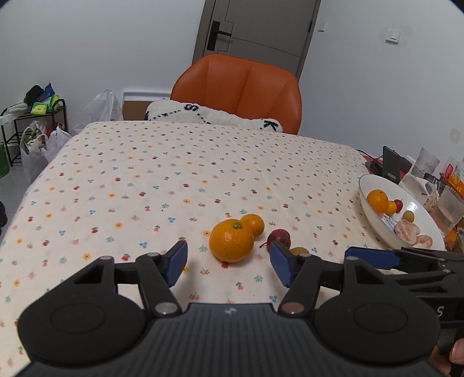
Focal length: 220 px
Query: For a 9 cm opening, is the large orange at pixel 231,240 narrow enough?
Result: Yes.
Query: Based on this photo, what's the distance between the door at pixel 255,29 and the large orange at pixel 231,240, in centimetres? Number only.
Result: 166.5
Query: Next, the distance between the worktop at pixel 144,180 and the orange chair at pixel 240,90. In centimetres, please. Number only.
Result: 63.2
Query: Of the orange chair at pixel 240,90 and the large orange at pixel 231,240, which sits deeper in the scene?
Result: orange chair
